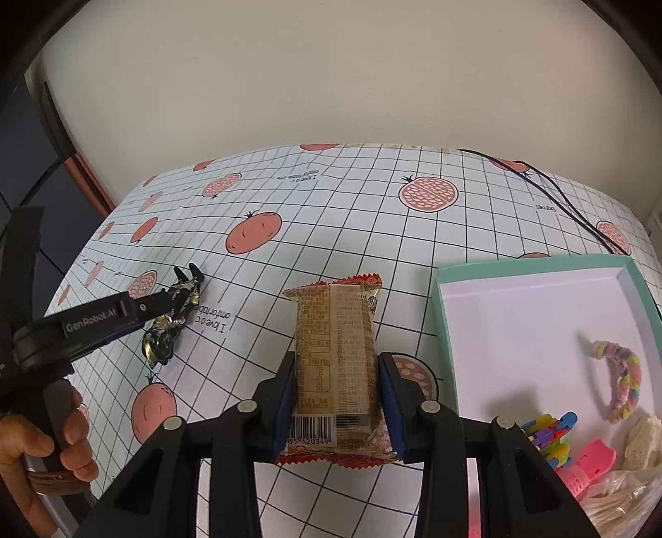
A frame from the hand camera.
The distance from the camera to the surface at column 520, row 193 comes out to 222mm.
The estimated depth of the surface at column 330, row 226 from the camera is 243mm.
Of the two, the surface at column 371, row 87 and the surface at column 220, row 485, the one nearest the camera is the surface at column 220, row 485.
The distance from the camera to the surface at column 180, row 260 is 273mm.
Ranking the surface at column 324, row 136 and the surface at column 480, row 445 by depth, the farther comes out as the surface at column 324, row 136.
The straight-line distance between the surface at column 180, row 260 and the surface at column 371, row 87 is 364mm.
